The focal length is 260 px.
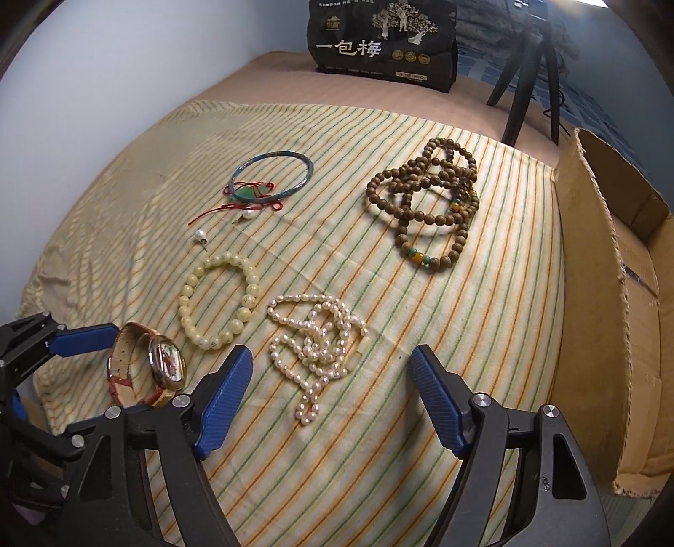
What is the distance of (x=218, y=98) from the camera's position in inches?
12.82

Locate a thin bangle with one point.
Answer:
(272, 175)

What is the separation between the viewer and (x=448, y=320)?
0.12 meters

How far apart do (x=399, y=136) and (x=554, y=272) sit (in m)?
0.17

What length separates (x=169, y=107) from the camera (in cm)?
34.5

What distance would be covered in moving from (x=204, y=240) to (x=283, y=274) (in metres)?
0.07

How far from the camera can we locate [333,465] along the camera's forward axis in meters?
0.10

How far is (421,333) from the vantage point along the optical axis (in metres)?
0.12

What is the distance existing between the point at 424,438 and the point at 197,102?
0.52 m

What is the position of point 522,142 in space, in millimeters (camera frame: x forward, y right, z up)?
(206, 218, 158)

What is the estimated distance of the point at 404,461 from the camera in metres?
0.09

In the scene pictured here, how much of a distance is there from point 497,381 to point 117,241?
31.6cm

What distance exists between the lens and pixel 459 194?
156mm

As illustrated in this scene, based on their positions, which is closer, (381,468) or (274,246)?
(381,468)

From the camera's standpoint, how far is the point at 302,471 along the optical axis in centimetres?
9.4

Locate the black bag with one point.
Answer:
[383,42]

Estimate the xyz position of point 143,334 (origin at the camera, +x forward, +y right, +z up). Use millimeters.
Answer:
(136, -124, -36)

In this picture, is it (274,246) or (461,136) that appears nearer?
(274,246)

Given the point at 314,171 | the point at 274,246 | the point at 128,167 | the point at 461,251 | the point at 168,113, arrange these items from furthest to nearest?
the point at 168,113 > the point at 128,167 > the point at 314,171 > the point at 274,246 > the point at 461,251
